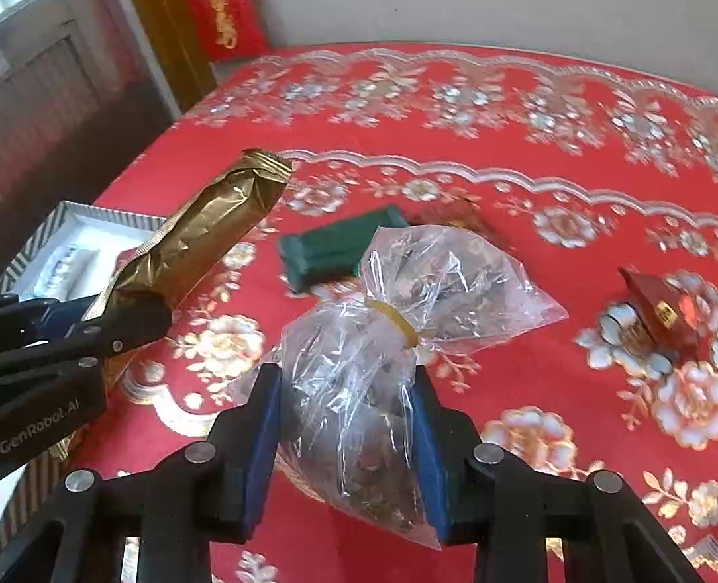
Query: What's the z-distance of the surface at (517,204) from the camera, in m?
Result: 0.299 metres or so.
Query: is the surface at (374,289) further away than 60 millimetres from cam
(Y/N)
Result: Y
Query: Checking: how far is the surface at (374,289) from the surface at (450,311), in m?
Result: Around 0.027 metres.
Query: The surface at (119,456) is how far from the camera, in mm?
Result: It's about 223 millimetres away.
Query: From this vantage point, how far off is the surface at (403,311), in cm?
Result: I'd say 13.1 centimetres.
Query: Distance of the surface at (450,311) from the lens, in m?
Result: The depth is 0.128 metres.
